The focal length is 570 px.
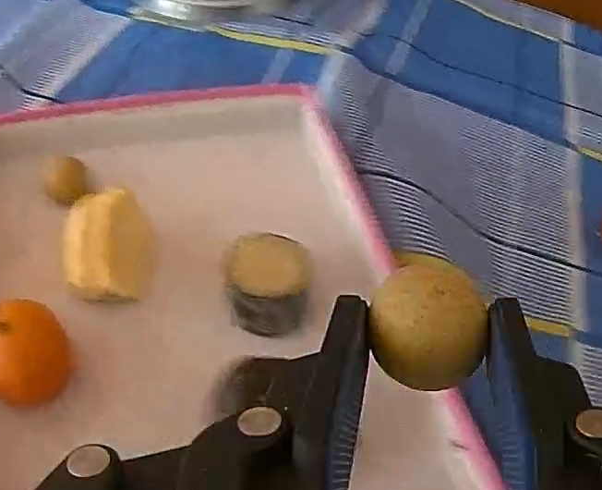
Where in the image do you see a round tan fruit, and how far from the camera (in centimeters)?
(426,328), 10.4 centimeters

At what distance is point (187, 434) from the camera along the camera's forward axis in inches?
8.24

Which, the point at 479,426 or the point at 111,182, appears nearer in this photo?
the point at 479,426

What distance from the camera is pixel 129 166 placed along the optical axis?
0.292 m

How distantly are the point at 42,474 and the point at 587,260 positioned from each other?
289mm

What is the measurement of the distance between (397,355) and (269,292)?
0.119m

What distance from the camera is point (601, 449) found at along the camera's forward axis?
0.214 feet

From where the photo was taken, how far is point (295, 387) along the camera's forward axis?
91 mm

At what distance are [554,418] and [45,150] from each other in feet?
0.937

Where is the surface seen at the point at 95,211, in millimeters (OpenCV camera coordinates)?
(-89, -12, 234)

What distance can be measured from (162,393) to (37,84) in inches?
8.96

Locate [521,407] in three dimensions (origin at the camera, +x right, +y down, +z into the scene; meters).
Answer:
(0.032, 0.025, 0.078)

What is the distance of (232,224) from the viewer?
0.275m

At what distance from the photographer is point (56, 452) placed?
0.649 ft

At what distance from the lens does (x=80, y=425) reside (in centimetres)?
20.6

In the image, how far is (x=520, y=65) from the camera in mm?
404

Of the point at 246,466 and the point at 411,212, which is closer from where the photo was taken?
the point at 246,466
